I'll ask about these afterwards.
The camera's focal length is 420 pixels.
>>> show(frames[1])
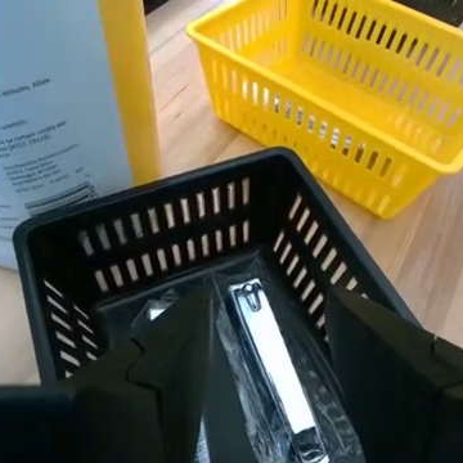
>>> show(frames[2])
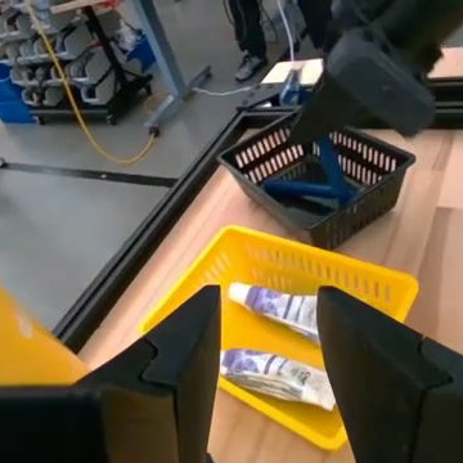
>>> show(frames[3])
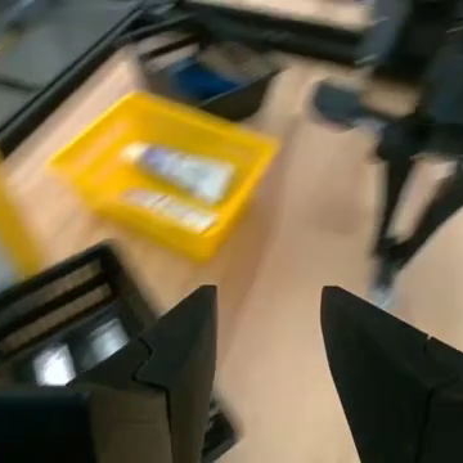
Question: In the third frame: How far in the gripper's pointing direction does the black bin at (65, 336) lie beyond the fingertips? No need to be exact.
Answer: 15 cm

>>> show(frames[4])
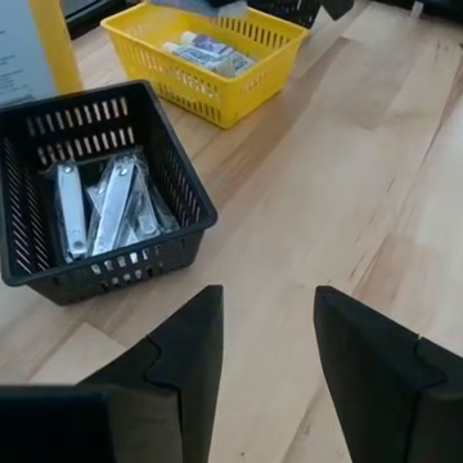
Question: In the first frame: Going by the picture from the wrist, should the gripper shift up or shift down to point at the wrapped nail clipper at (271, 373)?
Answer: Down

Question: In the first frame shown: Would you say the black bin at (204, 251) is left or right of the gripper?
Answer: Left

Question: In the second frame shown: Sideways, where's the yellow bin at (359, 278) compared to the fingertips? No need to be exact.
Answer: Right 7 cm

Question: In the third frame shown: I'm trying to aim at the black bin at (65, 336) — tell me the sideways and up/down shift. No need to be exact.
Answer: Left 13 cm, down 11 cm

